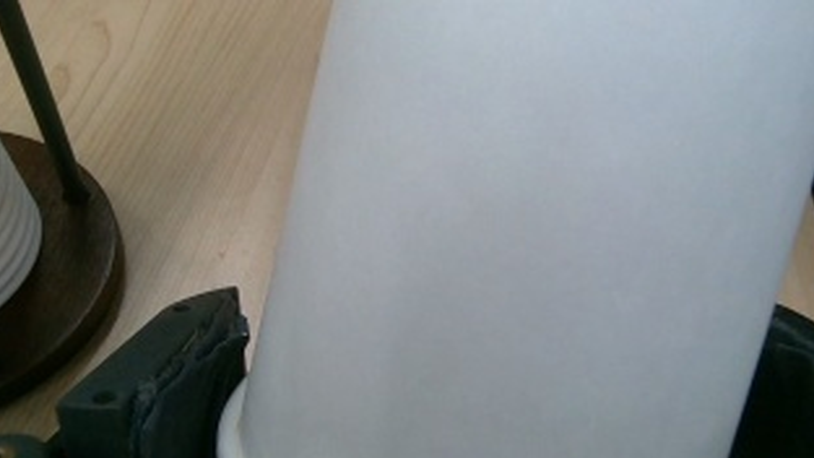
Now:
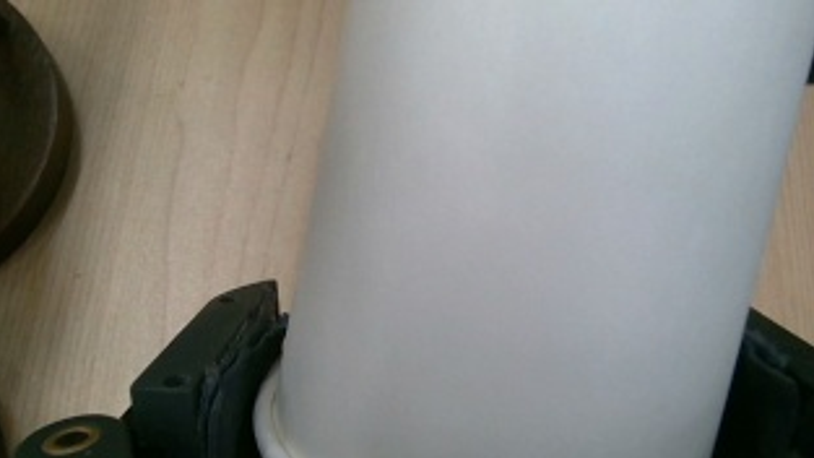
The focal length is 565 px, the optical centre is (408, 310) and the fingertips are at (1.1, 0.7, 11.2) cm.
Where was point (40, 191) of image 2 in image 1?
[79, 332]
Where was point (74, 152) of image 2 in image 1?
[115, 303]
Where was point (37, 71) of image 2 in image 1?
[103, 233]
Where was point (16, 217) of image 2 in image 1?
[52, 353]
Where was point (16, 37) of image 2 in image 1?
[93, 205]
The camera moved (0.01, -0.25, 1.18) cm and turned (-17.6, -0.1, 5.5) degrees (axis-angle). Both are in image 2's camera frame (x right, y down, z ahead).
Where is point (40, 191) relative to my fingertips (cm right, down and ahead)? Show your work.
Same point in image 1: (79, 332)
Lens distortion: small
Corrected for the turn = (79, 332) rotated by (17.6, 0.1, -5.5) degrees = (67, 188)
Parallax in x = 67 - 40 = 27 px
Pixels from centre = 67 - 408 = -341 px
Depth = (focal length * move right - pixels from centre * move ahead) / parallax = (565 * 0.01 - (-341) * 1.18) / 27 = (5.65 - (-402.38)) / 27 = 408.03 / 27 = 15.1 cm
Right of the camera = (x - centre x) * depth / focal length = (40 - 408) * 15.1 / 565 = -9.8 cm
Down from the camera = (y - centre y) * depth / focal length = (191 - 310) * 15.1 / 565 = -3.2 cm
Offset = (right, down, depth) - fingertips = (-9.8, -3.2, 15.1) - (1.1, 0.7, 11.2) = (-10.9, -3.9, 3.9) cm
Between the fingers? no
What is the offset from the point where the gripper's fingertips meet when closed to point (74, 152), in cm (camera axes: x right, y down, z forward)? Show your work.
Same point in image 1: (115, 303)
Lens distortion: small, but the point shifts too little to triangulate reliably
Depth ~ 16.5 cm
Right of the camera ~ -9.9 cm
Down from the camera ~ -4.7 cm
Offset = (right, down, depth) - fingertips = (-9.9, -4.7, 16.5) - (1.1, 0.7, 11.2) = (-11.0, -5.4, 5.3) cm
Between the fingers? no
